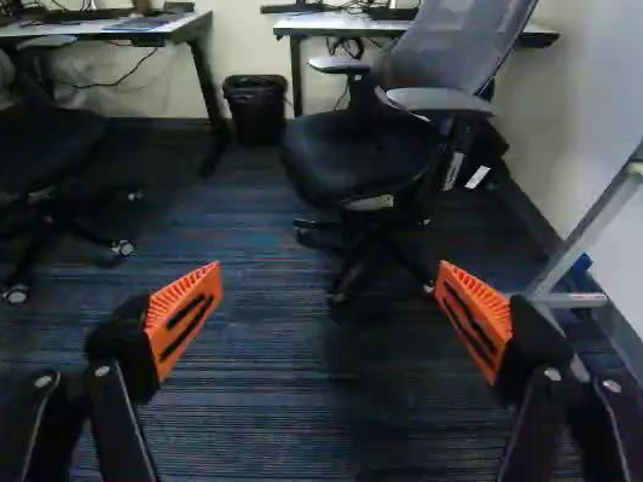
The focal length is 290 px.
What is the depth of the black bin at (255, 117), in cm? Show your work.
True size ~ 43.2 cm
Opposite edges: (255, 75), (255, 145)
Apparent size = 145 - 75 = 70 px
Distance = focal length * true size / apparent size = 290 * 43.2 / 70 = 179.0 cm
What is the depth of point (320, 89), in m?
1.91
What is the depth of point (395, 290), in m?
1.11
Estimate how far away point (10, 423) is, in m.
0.08
